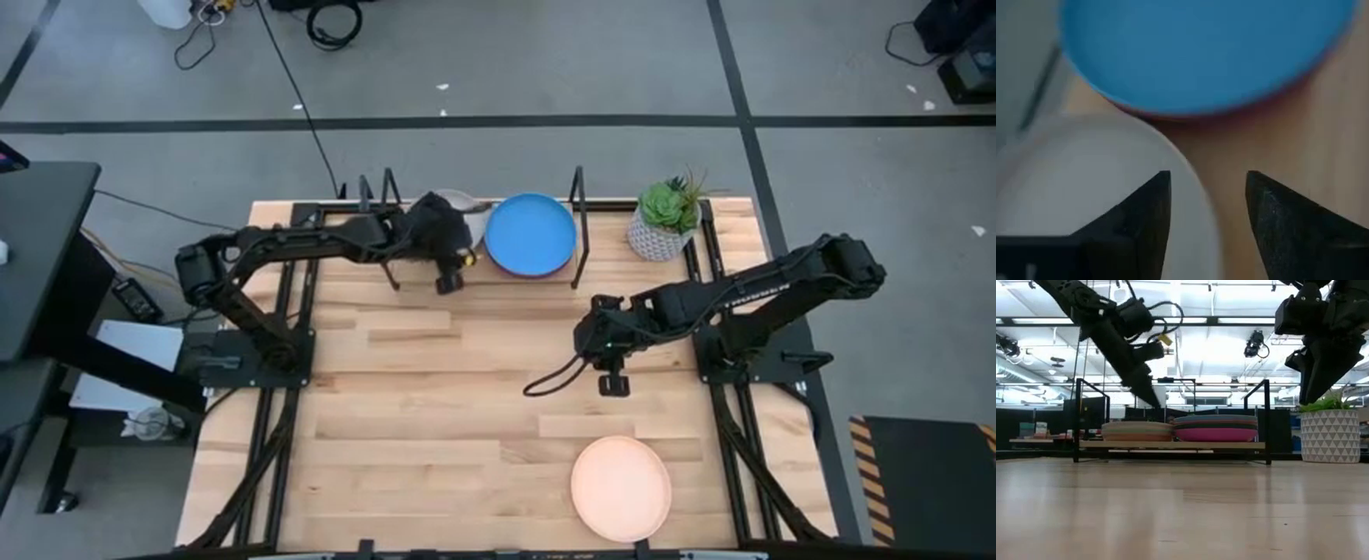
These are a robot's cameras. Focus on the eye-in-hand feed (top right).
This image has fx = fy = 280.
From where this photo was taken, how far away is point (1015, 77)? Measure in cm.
140.0 cm
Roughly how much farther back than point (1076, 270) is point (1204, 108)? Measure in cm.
11.1 cm
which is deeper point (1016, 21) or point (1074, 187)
point (1016, 21)
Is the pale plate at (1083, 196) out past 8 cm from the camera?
yes
